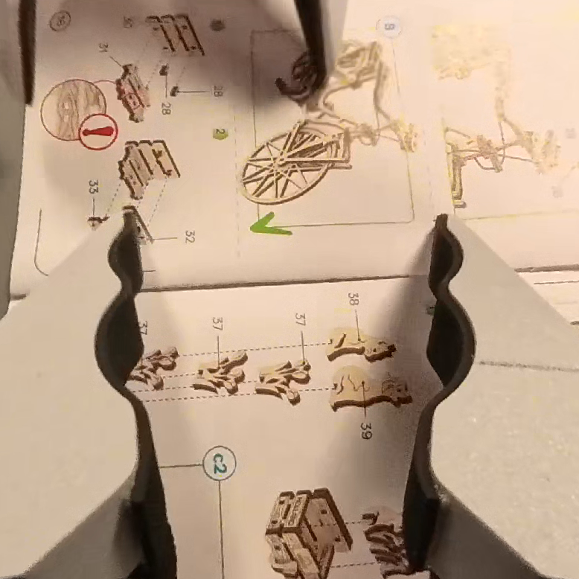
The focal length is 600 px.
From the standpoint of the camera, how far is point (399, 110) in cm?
16.2

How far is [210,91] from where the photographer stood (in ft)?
0.54

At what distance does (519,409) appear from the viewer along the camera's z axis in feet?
0.27

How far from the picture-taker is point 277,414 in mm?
141

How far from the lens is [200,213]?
15.4 centimetres

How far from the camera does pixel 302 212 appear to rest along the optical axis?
0.15 meters

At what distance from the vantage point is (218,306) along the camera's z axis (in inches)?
5.81

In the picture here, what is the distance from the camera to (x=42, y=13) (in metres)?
0.17

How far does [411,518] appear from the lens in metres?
0.08

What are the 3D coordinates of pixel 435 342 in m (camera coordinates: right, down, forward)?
(0.026, 0.009, 0.109)

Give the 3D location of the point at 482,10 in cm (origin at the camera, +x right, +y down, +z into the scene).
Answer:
(5.5, -8.1, 17.0)
